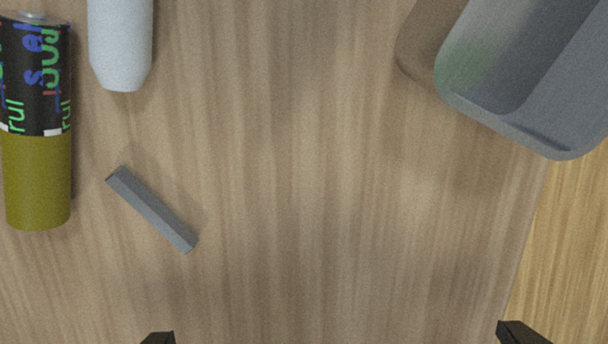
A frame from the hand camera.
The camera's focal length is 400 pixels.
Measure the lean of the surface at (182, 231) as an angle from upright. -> 30°
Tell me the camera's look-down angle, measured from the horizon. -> 65°
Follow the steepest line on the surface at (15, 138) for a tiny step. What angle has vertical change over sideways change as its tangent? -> 6°
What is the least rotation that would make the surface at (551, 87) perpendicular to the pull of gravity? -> 90°
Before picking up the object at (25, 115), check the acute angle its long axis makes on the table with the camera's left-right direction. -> 77°
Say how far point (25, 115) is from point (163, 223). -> 0.053 m
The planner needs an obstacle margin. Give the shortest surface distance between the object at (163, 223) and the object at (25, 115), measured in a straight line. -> 0.010 m
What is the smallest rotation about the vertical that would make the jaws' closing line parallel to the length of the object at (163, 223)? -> 55°
